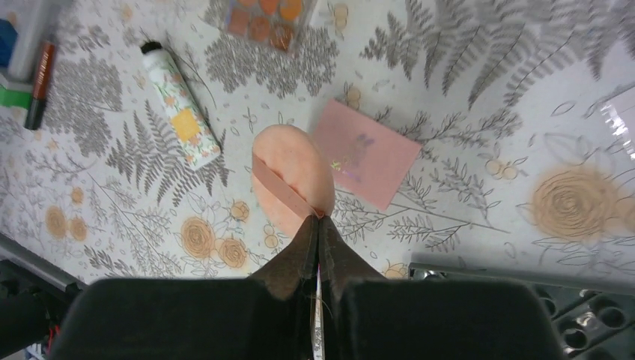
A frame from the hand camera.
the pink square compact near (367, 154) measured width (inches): 2.0
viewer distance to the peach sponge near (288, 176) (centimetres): 15.0
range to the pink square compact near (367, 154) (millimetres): 224
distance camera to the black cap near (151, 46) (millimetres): 277
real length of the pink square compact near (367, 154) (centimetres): 7.2
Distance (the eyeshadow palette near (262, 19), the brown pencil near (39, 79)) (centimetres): 28.2
